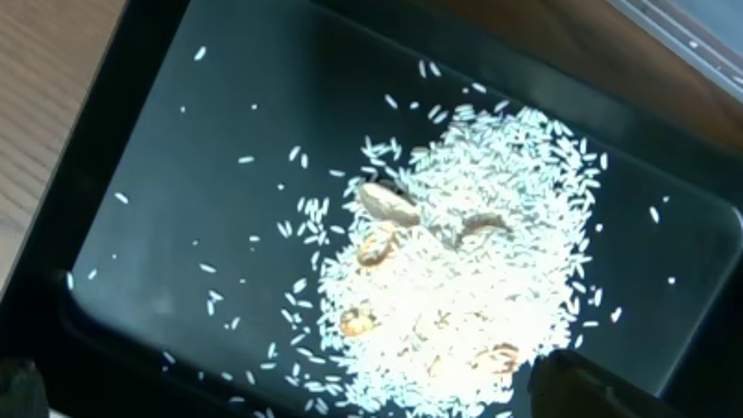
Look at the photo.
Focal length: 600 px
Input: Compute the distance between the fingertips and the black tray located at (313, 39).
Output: 0.17 meters
